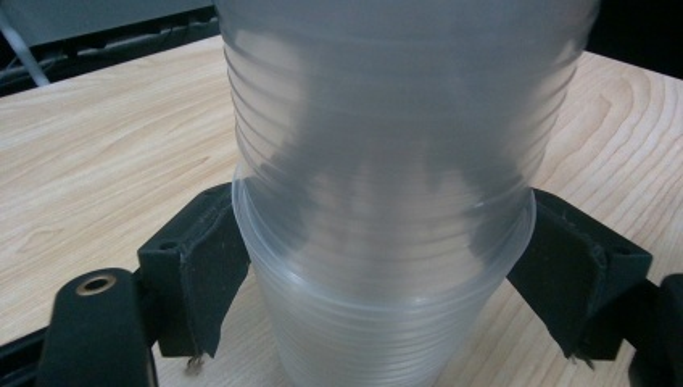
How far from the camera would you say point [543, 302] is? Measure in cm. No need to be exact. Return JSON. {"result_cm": 9}
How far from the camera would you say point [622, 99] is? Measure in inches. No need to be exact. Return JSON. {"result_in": 12}
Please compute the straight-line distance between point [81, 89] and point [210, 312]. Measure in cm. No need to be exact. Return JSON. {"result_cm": 33}
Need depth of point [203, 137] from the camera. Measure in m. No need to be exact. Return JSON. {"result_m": 0.26}
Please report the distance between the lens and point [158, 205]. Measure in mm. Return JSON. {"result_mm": 210}
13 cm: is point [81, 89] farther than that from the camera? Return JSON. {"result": true}
